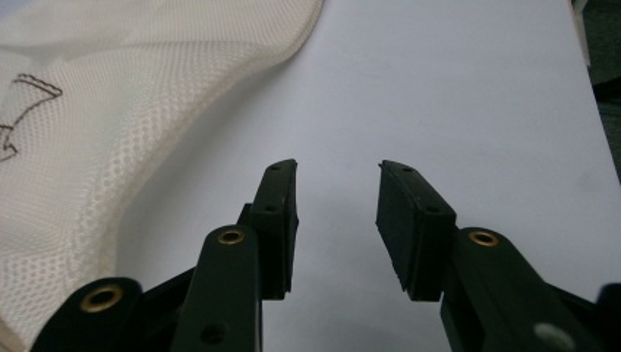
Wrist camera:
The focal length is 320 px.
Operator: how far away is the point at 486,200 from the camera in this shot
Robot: 153 mm.
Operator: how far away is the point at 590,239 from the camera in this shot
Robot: 136 mm.
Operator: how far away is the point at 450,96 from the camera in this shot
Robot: 197 mm.
